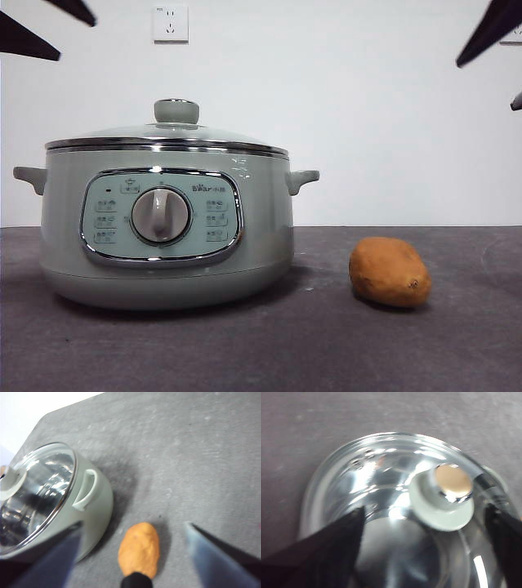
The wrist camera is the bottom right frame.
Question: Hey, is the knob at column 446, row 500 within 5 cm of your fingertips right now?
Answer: No.

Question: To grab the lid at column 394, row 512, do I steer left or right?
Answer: Left.

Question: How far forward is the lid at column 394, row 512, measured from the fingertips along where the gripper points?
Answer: 20.1 cm.

